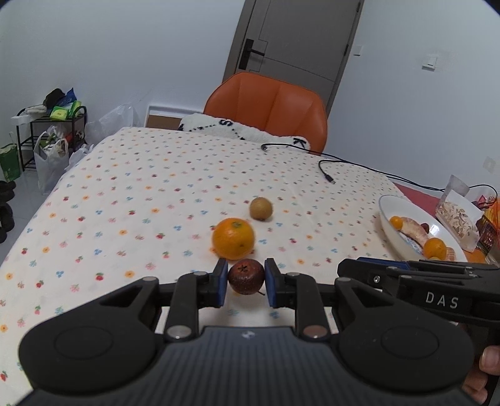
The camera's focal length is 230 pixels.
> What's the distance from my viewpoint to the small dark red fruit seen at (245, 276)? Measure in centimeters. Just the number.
13.7
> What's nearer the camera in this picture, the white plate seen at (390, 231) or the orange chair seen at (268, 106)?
white plate
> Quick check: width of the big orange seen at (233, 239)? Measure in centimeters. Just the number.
3.8
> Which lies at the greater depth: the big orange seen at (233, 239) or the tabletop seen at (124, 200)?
tabletop
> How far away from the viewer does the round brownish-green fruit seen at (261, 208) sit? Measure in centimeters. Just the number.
26.6
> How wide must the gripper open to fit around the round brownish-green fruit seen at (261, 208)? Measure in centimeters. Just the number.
2.8
